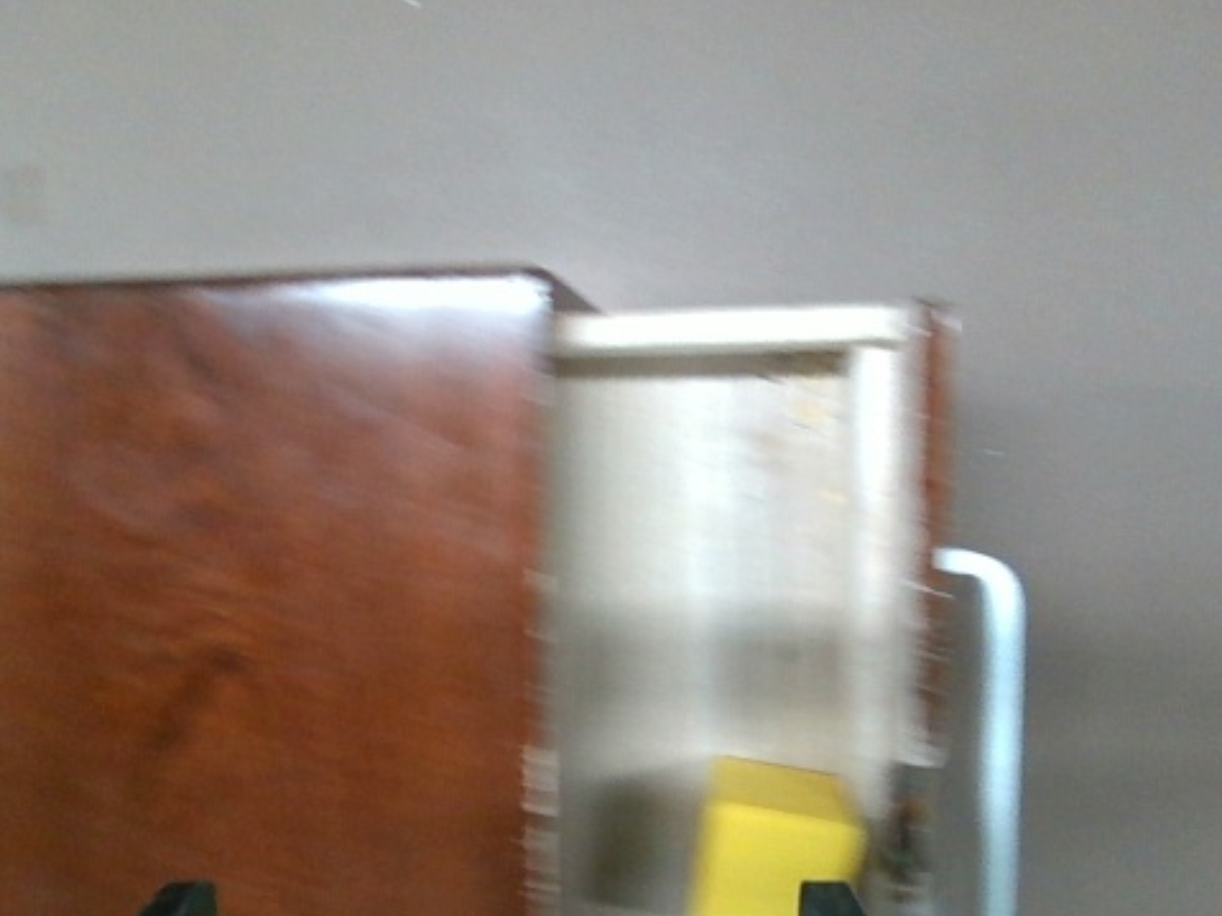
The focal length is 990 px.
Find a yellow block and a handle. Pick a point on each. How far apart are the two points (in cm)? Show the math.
Yellow block: pixel (781, 827), depth ≈ 32.5 cm
Handle: pixel (998, 583), depth ≈ 46.6 cm
Difference across the image ≈ 15.2 cm
Depth difference = 46.6 − 32.5 = 14.1 cm
Straight-line distance = √(difference across the image² + depth difference²) = √(15.2² + 14.1²) = 20.7 cm
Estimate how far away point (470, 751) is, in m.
0.296
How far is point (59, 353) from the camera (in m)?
0.300
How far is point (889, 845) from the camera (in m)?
0.329
